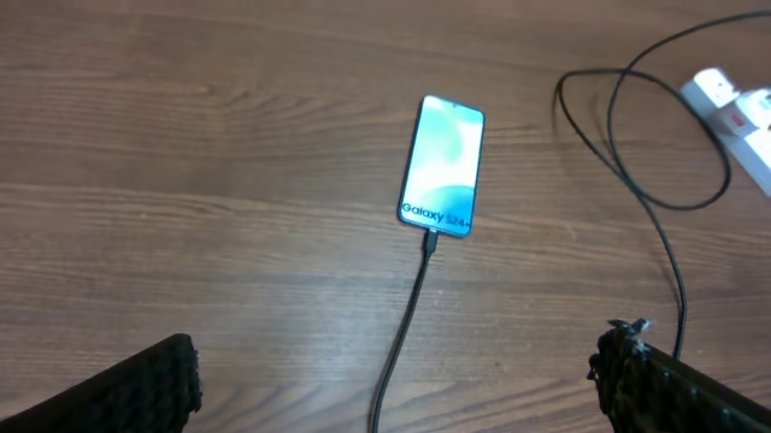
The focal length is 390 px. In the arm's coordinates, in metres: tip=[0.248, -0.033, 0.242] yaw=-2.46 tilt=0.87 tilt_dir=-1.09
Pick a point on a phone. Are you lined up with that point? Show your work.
Phone: pixel (442, 166)
Going straight down, the gripper lands at: (313, 370)
Error right in the image: about 0.118 m
Error up in the image: about 0.201 m
Image right, in the arm's axes = (cos(yaw), sin(yaw)) = (cos(-2.46), sin(-2.46)) = (-0.777, -0.630)
Image up, in the arm's axes = (-sin(yaw), cos(yaw)) = (0.630, -0.777)
Move = error right * image right + error up * image up = 0.118 * (-0.777, -0.630) + 0.201 * (0.630, -0.777) = (0.035, -0.231) m
Target = tip + move = (0.248, -0.033) + (0.035, -0.231) = (0.283, -0.264) m
Distance to move = sqrt(0.035^2 + (-0.231)^2) = 0.234 m
Lined up (within 0.02 m)? 0.234 >= 0.02, so no
